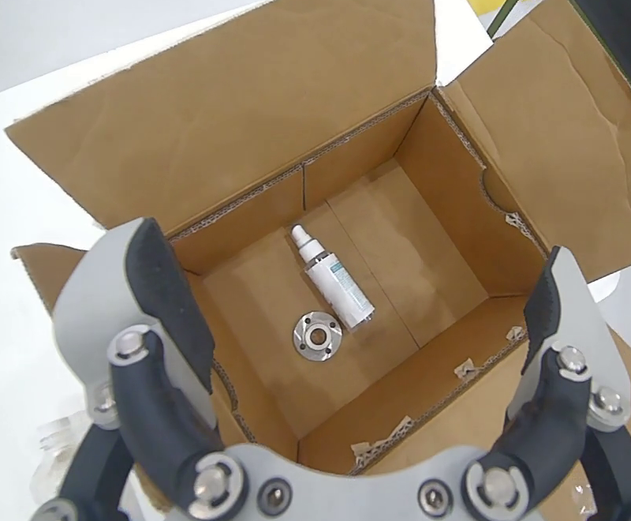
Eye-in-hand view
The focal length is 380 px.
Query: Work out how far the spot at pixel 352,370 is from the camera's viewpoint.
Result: 0.420 meters
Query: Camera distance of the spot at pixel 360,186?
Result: 0.446 meters
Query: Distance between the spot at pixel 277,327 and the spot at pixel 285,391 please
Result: 0.068 meters
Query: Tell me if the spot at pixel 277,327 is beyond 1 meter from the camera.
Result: No
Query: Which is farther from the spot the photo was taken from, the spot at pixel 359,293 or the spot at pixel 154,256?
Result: The spot at pixel 359,293
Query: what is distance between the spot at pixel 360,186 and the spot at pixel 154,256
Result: 0.363 meters
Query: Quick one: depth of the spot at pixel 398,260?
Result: 0.437 meters
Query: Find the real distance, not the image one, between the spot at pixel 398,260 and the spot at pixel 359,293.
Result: 0.069 meters
